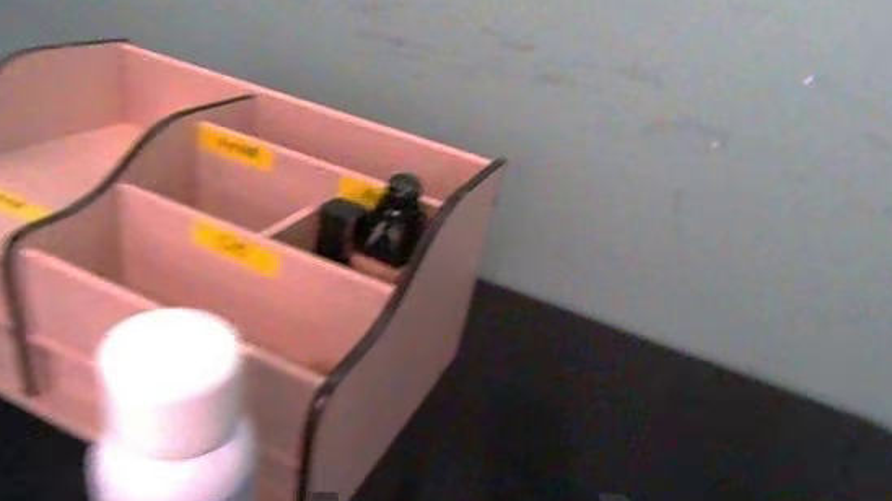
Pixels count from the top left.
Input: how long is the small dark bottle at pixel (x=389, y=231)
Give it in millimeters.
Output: Best guess, 41 mm.
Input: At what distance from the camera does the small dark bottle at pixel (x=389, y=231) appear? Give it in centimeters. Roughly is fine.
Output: It's 30 cm away.
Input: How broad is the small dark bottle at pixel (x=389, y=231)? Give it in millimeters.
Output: That'd be about 24 mm.
